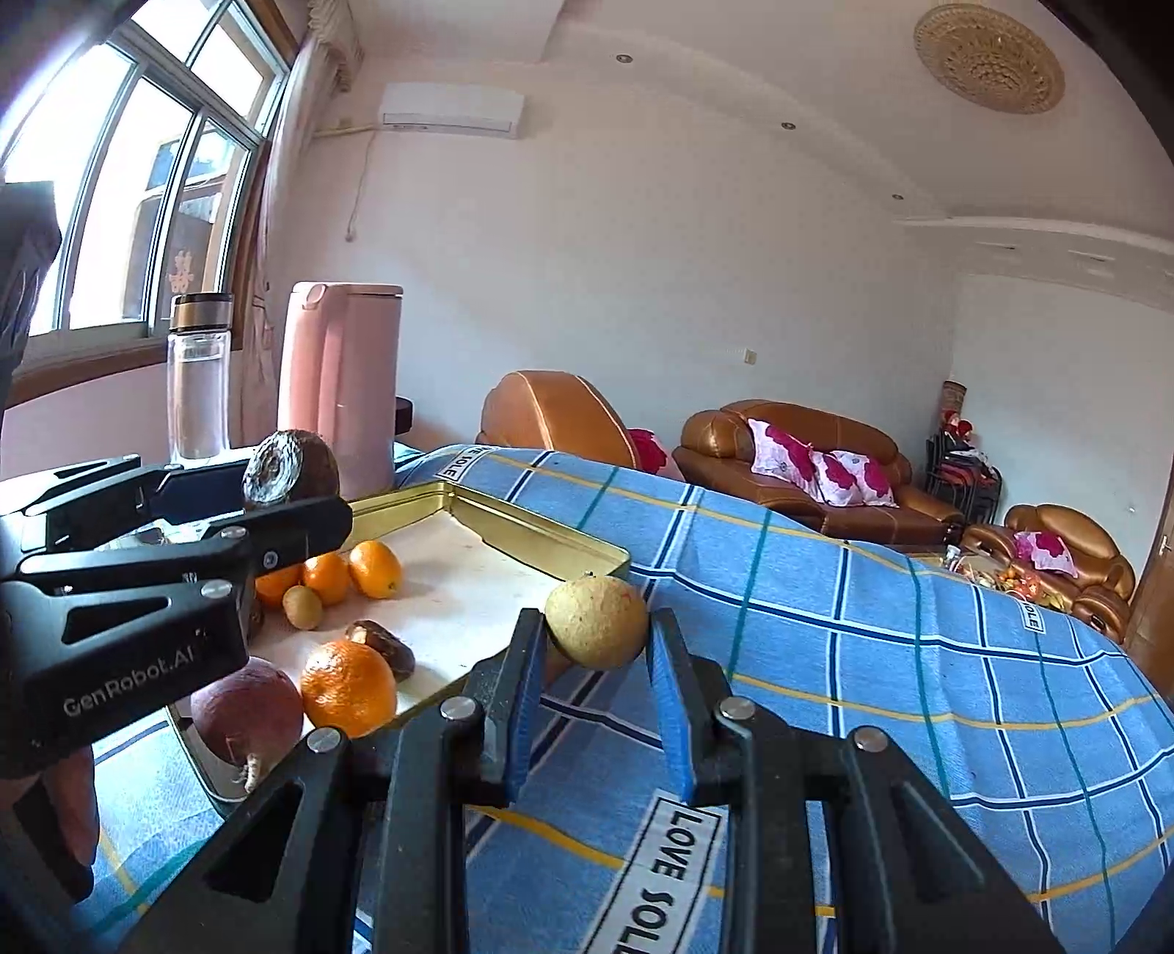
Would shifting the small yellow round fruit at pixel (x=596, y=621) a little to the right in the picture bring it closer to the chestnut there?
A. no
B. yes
A
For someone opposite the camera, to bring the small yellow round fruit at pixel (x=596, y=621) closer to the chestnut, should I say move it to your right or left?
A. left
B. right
B
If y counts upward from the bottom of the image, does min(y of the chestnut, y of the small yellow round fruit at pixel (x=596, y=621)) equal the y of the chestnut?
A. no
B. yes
A
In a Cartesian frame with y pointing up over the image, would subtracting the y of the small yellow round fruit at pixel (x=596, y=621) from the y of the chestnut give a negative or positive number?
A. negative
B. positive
B
